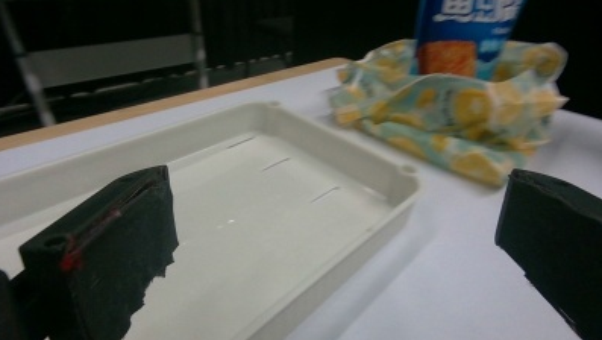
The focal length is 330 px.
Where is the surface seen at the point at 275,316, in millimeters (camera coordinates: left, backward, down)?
(12, -157, 70)

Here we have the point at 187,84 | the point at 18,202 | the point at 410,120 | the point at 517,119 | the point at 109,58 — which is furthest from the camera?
the point at 187,84

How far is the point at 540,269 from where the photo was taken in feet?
0.25

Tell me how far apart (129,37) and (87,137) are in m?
1.72

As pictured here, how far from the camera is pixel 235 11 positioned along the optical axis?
7.395 feet

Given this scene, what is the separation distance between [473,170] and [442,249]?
0.11 meters

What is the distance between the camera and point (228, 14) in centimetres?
223.5

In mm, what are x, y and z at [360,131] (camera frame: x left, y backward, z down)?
(-70, -389, -46)

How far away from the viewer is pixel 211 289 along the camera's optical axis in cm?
20.3

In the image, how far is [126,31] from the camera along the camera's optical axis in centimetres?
174.9

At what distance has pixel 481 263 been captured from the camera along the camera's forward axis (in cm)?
22.9

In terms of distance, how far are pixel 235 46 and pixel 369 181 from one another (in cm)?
232.9

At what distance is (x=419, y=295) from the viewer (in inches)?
8.11

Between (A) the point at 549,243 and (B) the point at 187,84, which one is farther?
(B) the point at 187,84

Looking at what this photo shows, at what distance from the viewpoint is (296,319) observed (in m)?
0.18

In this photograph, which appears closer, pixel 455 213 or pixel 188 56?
pixel 455 213

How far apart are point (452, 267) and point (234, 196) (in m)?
0.17

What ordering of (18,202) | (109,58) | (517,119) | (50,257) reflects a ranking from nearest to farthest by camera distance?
(50,257), (18,202), (517,119), (109,58)

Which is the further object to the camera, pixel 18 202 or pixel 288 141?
pixel 288 141

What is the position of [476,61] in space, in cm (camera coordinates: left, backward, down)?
(-19.7, -36.3, -12.1)

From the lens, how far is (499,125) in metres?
0.32

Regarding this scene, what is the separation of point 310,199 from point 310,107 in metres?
0.19

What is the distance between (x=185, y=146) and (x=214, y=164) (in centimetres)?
3.1
